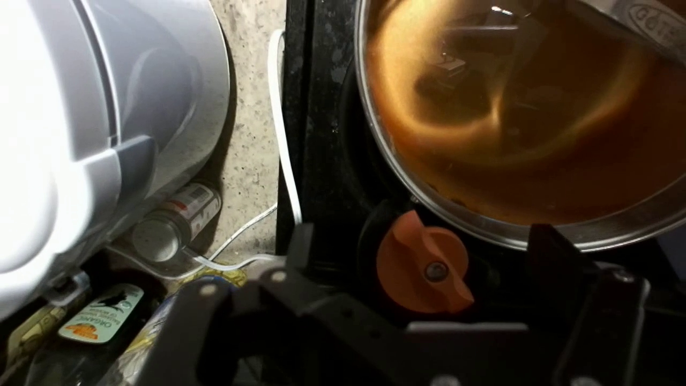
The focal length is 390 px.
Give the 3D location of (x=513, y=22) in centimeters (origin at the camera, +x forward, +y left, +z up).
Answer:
(30.9, -13.1, 13.5)

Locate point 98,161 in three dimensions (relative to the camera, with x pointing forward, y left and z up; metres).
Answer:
(0.187, 0.118, 0.016)

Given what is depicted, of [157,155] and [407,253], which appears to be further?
[157,155]

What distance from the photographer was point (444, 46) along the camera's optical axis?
1.039 feet

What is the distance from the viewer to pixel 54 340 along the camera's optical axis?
1.231ft

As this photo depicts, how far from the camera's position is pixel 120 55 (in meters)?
0.199

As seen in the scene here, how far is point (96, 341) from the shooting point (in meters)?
0.377

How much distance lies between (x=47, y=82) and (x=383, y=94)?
22.3 centimetres

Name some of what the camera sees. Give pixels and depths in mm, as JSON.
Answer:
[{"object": "pot lid", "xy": [508, 177], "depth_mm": 335}, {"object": "orange-red lid holder", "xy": [412, 267], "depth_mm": 216}, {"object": "dark bottle", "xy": [59, 359], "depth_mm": 368}]

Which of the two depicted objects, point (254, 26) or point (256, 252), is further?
point (256, 252)

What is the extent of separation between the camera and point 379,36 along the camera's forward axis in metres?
0.310

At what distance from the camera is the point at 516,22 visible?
0.309 meters

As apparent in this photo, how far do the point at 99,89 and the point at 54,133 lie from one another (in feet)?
0.100

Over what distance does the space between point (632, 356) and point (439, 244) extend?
13.5 cm

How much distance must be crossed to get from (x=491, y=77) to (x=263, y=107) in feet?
0.705

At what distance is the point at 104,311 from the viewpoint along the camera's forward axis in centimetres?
40.9

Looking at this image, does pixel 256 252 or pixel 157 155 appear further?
pixel 256 252

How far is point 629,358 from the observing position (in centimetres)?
7.8
